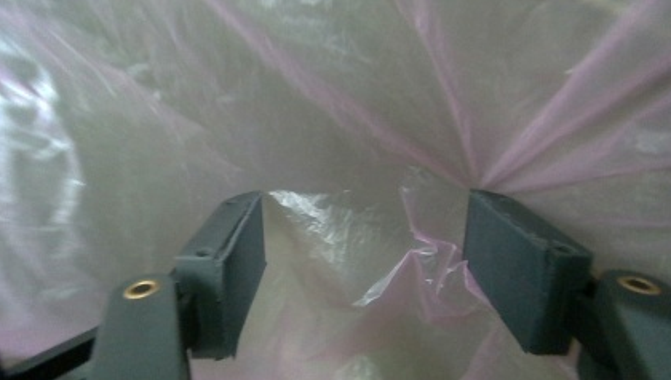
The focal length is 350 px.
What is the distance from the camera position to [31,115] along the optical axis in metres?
0.139

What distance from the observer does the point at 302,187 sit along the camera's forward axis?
12.0 centimetres

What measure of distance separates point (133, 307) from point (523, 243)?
0.079m

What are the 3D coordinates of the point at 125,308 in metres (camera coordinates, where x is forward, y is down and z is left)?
(0.059, 0.020, 0.036)

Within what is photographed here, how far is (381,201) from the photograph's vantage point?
4.65 inches

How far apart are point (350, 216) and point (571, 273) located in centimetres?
6.6

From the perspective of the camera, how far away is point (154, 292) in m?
0.063

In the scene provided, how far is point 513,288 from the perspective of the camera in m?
0.080

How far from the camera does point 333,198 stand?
0.393 feet

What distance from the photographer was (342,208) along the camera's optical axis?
120mm

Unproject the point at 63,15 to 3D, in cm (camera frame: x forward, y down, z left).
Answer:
(13.3, -6.7, 10.5)

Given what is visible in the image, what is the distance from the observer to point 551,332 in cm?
7.1

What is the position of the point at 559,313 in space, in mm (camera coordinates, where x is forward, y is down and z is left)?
(70, 25, -45)

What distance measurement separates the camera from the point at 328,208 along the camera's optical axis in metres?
0.120
